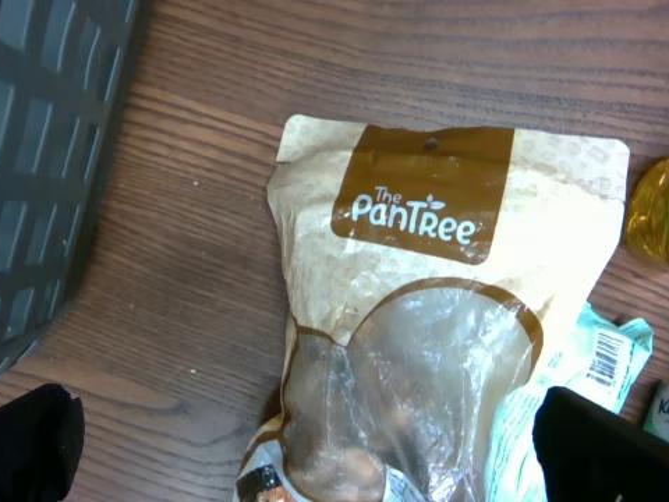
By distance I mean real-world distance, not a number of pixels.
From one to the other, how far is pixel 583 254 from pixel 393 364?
3.48 inches

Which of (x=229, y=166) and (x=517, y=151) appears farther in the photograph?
(x=229, y=166)

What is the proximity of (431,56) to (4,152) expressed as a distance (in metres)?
0.204

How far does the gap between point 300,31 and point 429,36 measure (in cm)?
6.9

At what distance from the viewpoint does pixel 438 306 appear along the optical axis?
0.200 meters

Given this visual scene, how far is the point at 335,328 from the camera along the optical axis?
20.1 centimetres

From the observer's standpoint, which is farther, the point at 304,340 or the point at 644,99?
the point at 644,99

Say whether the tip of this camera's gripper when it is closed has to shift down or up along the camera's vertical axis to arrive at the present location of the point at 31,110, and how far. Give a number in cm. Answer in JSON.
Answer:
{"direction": "up", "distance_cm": 8.0}

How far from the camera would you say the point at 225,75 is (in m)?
0.242

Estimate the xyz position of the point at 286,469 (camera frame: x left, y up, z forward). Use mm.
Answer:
(24, -109, 223)

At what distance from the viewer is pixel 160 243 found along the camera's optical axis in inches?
9.70

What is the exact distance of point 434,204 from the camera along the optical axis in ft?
0.663

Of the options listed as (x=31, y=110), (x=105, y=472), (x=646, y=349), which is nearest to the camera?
(x=31, y=110)

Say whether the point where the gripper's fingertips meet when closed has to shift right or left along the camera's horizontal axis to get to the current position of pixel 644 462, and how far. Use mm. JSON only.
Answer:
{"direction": "right", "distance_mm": 54}

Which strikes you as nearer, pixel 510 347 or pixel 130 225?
pixel 510 347

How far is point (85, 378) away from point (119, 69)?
17.3 cm

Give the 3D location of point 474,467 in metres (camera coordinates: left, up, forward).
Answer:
(-0.057, -0.089, 0.190)

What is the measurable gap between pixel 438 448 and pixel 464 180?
11.3 centimetres

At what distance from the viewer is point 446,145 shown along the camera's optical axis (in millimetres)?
214

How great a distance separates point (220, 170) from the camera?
0.804 ft

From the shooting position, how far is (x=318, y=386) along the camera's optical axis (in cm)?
20.3

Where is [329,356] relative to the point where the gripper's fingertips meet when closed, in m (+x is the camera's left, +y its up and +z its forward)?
(-0.007, -0.012, 0.106)

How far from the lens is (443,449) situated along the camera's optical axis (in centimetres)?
18.9

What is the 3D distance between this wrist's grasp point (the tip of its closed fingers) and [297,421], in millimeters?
126

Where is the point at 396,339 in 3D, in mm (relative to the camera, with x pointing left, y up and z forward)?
(-26, -38, 197)

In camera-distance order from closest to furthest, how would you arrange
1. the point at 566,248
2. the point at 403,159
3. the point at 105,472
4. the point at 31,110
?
1. the point at 31,110
2. the point at 566,248
3. the point at 403,159
4. the point at 105,472

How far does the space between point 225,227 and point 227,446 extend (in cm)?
12.5
